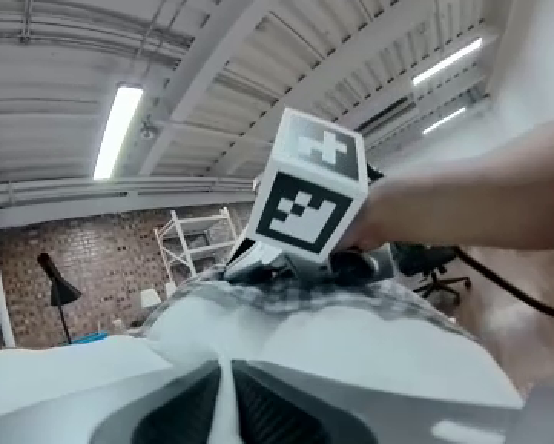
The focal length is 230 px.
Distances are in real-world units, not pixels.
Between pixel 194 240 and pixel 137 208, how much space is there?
3.404 feet

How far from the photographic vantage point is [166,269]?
9.556 ft

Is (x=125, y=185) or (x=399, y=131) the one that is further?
(x=399, y=131)

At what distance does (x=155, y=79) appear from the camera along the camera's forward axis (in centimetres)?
190.7

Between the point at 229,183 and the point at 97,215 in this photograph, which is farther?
the point at 229,183

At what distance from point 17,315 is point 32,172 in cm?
171.6

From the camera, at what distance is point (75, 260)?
207.6 cm

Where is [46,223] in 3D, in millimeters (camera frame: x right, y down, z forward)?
(-2728, -58, 1942)

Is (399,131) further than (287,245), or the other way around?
(399,131)

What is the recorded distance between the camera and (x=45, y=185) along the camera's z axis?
1.735m

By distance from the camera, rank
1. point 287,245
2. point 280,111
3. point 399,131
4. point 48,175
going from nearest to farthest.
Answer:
point 287,245 < point 48,175 < point 280,111 < point 399,131

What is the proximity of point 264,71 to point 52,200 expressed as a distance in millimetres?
3071

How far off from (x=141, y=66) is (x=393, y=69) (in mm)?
3719

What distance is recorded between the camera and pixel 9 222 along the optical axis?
1.567 m

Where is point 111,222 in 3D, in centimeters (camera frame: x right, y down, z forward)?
(-220.9, -4.6, 261.8)

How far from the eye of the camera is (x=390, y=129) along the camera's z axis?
189.75 inches

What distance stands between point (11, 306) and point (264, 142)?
3849 mm

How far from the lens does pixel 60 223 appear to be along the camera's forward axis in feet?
6.823

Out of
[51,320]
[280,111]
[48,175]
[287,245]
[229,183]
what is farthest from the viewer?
[229,183]

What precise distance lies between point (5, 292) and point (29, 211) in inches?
40.59

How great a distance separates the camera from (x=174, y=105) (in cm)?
200.6

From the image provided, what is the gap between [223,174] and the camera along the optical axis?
3939 mm

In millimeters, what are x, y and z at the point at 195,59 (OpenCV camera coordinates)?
(-636, -1456, 1764)
